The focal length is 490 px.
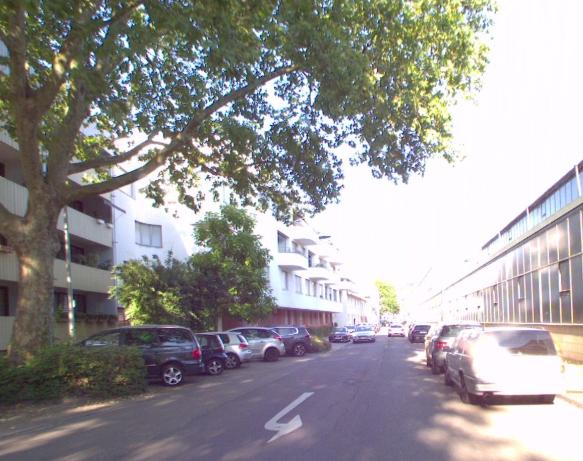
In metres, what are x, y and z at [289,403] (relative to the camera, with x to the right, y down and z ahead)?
(-0.03, 3.27, 9.06)

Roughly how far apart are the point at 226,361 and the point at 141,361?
482 centimetres

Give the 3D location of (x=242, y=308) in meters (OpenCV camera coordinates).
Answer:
(-2.82, 4.80, 30.20)

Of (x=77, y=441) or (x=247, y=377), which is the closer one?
(x=77, y=441)

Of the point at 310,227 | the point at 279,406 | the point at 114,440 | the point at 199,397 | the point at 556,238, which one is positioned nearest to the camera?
the point at 114,440

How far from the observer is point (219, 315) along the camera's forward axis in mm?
30124

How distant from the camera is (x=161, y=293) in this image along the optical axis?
24.9m

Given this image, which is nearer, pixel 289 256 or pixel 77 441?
pixel 77 441

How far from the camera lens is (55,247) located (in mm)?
13307

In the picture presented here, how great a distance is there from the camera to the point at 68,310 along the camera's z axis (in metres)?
18.9

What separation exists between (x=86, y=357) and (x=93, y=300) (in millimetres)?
20163

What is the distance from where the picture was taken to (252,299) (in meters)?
31.4

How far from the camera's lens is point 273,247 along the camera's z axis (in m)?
38.1

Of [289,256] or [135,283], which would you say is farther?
[289,256]

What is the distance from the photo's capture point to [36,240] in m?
12.9

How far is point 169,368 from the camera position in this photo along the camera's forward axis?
1442 centimetres

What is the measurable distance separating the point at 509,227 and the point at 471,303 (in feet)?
50.5

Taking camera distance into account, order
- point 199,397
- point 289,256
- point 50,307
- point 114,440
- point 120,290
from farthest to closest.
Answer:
point 289,256, point 120,290, point 50,307, point 199,397, point 114,440

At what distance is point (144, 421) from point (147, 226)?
29195mm

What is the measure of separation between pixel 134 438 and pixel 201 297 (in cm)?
2116

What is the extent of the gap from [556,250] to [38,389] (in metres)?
14.7

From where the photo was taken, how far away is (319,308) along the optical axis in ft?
175

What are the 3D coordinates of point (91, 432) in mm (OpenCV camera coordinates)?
(-3170, 3223, 7948)
